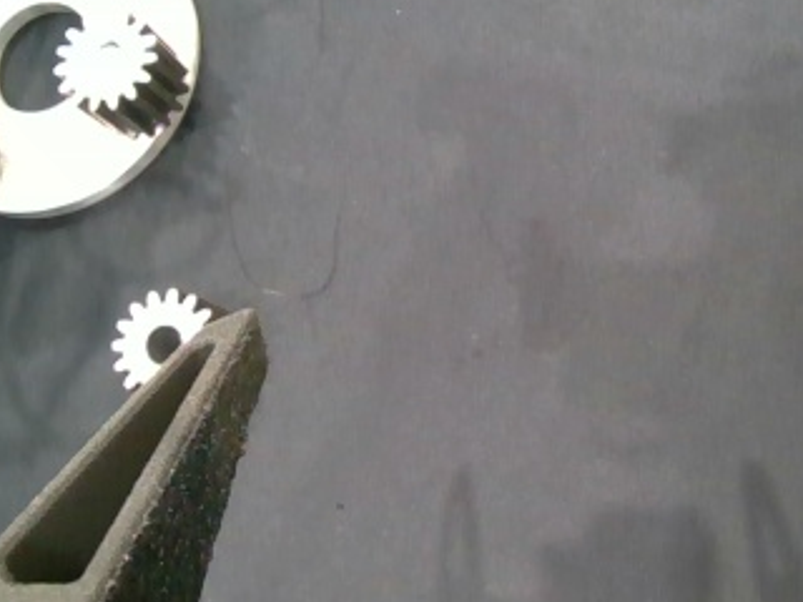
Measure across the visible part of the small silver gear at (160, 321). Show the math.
True span ≈ 3.9 cm
Endpoints: (114, 368), (189, 293)
Span in pixels = √((189 - 114)² + (368 - 293)²) = 106 px
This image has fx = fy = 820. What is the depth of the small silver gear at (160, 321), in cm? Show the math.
Depth = focal length · true span / span in pixels = 820 · 3.9 / 106 = 30.2 cm
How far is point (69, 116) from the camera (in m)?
0.341
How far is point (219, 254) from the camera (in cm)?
33.0
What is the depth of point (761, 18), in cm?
31.2
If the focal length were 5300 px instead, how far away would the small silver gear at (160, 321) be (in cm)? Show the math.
Depth = focal length · true span / span in pixels = 5300 · 3.9 / 106 = 195.0 cm
